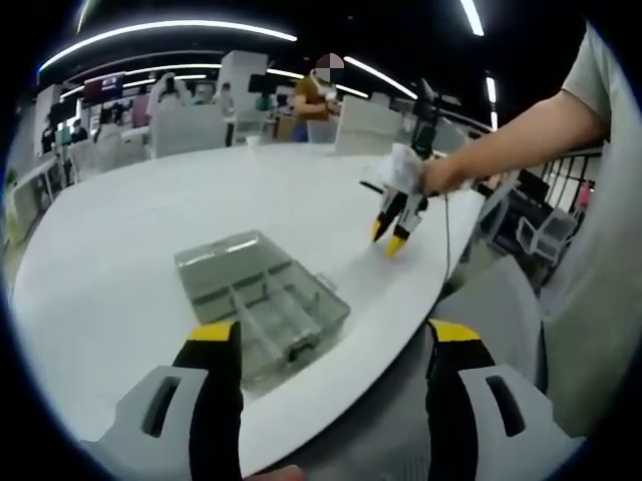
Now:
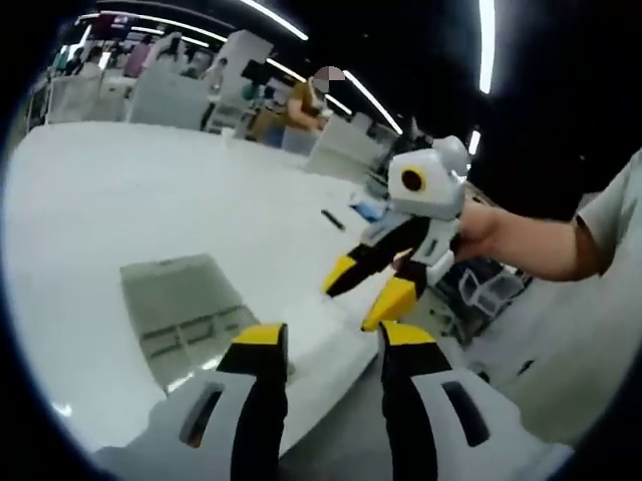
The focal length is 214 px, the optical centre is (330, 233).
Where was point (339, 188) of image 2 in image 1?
[372, 161]
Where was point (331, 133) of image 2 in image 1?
[350, 116]
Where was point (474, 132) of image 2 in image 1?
[488, 79]
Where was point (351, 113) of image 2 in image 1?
[368, 96]
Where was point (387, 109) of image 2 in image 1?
[400, 82]
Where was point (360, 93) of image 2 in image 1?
[369, 74]
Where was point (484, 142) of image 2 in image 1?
[502, 87]
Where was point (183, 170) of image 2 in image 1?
[219, 178]
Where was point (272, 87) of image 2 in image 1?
[282, 94]
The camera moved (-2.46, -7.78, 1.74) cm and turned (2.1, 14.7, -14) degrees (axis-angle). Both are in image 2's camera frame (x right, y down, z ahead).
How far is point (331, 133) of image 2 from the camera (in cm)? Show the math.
Same point in image 1: (350, 116)
Lens distortion: too large to triangulate
Estimated depth: about 112.9 cm
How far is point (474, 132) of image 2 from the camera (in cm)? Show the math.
Same point in image 1: (488, 79)
Lens distortion: too large to triangulate
Estimated depth: about 344.9 cm
